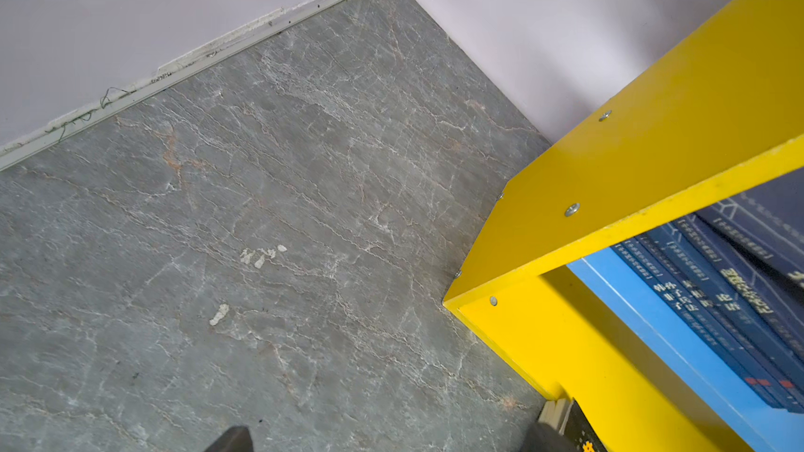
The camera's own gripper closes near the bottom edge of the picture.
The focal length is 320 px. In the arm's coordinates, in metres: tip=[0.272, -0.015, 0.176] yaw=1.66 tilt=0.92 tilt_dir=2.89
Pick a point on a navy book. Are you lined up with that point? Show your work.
Navy book: pixel (730, 301)
Going straight down, the gripper lands at: (286, 421)
Gap right in the picture: about 0.220 m
Gap up in the picture: about 0.063 m
Picture right, in the arm's axes = (cos(yaw), sin(yaw)) = (cos(1.66), sin(1.66)) = (-0.089, 0.996)
Picture up, in the arm's axes = (-sin(yaw), cos(yaw)) = (-0.996, -0.089)
Move = gap right * picture right + gap up * picture up = 0.220 * (-0.089, 0.996) + 0.063 * (-0.996, -0.089) = (-0.082, 0.214) m
Goal = tip + move = (0.272, -0.015) + (-0.082, 0.214) = (0.190, 0.199) m
Distance to move = sqrt((-0.082)^2 + 0.214^2) = 0.229 m
Lined up (within 0.02 m)? 0.229 >= 0.02, so no
